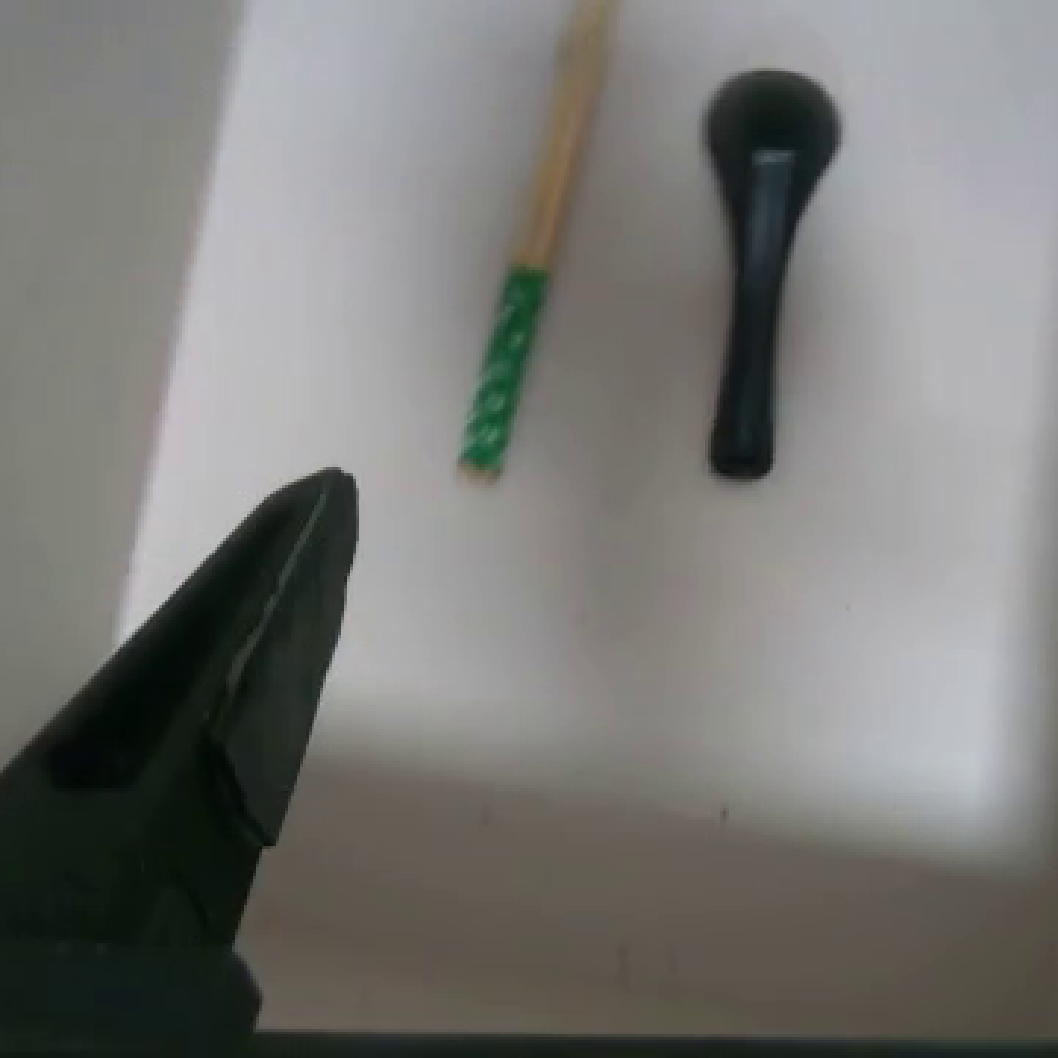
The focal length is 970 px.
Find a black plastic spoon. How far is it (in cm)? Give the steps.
Pixel: (745, 295)
Endpoints: (772, 72), (772, 465)
Size in pixels = 465 - 72 = 393 px
Physical size ~ 14.1 cm
Depth = focal length * physical size / size in pixels = 970 * 14.1 / 393 = 34.8 cm
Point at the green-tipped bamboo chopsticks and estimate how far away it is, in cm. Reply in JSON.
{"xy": [527, 265], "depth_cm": 33.6}
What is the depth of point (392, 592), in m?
0.33
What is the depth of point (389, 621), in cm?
33.2
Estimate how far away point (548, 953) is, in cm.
32.3
